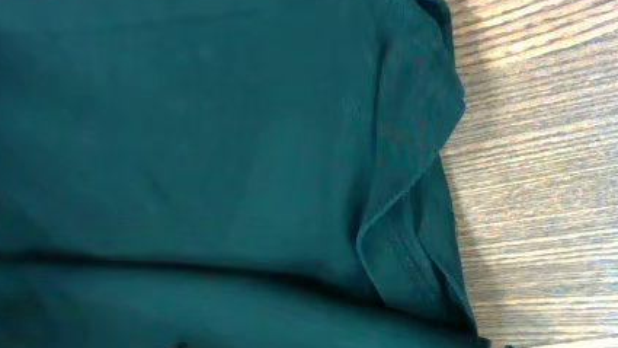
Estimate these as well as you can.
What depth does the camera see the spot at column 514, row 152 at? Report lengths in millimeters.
Roughly 183 millimeters.
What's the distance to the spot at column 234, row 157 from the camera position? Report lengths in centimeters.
I'd say 22.9 centimeters.
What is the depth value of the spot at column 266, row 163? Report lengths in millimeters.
222 millimeters, roughly.
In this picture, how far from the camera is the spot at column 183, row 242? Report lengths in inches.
The camera is 9.8 inches from the spot at column 183, row 242.
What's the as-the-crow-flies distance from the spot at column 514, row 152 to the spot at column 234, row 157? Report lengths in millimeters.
Around 126 millimeters.
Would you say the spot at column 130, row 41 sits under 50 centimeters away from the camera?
yes
